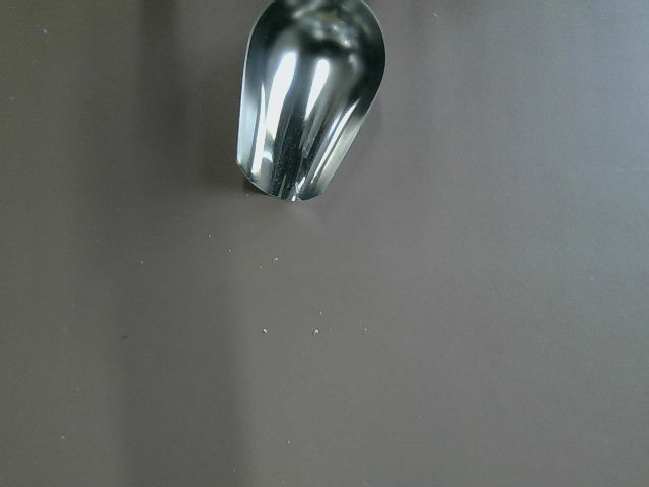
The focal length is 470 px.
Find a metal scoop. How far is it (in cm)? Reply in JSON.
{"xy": [316, 51], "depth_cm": 33.4}
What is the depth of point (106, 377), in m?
0.35
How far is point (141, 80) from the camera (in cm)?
35.8
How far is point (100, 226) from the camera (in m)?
0.36
